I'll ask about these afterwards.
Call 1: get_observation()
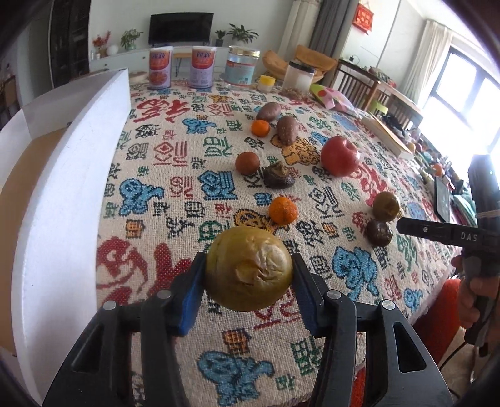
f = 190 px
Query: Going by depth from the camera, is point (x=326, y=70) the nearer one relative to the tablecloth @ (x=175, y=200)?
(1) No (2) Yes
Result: (1)
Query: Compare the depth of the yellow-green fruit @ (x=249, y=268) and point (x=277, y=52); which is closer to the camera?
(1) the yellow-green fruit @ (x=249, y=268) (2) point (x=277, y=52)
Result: (1)
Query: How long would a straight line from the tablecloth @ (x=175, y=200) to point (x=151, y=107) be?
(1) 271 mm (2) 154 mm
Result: (1)
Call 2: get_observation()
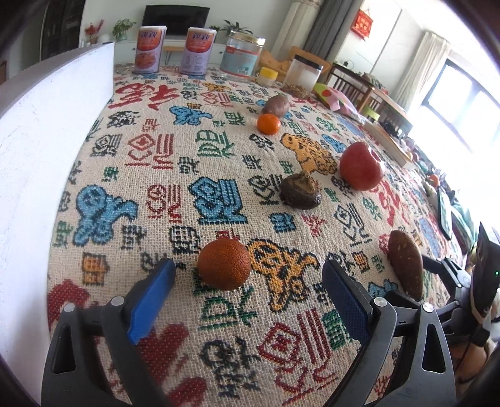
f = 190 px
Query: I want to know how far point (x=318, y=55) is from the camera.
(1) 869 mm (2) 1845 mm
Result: (2)
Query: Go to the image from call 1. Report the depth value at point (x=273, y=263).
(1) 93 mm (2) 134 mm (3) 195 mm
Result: (1)
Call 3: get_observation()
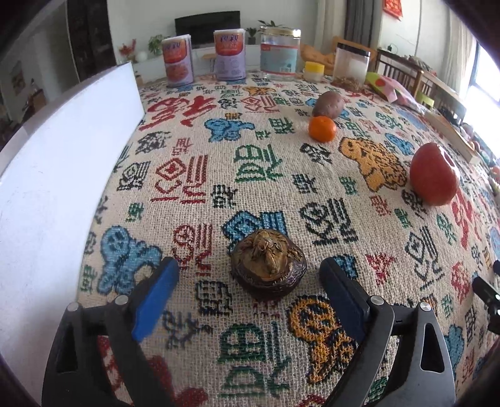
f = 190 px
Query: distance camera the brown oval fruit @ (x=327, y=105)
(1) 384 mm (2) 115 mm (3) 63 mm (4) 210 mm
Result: (4)
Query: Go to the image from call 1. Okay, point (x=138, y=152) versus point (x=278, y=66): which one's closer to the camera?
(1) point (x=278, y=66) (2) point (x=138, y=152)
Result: (2)
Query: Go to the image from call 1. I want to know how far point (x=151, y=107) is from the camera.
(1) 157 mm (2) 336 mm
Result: (2)
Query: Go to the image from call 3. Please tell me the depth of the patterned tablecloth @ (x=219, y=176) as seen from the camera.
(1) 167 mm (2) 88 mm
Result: (1)
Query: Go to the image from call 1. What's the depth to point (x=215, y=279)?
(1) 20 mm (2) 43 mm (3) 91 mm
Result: (3)
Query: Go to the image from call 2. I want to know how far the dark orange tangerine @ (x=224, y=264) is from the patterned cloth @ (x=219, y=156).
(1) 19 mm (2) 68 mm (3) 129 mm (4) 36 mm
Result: (3)
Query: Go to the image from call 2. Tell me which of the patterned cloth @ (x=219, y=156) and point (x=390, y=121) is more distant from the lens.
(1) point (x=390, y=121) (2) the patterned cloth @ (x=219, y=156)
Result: (1)
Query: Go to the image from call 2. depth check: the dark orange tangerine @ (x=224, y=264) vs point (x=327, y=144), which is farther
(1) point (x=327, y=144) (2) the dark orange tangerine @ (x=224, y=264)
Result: (1)
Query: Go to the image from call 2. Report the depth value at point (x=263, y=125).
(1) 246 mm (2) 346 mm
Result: (1)
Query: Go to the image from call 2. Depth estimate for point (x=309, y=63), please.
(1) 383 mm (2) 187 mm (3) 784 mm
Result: (1)
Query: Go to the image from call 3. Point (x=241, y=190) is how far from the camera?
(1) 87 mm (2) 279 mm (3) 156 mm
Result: (3)
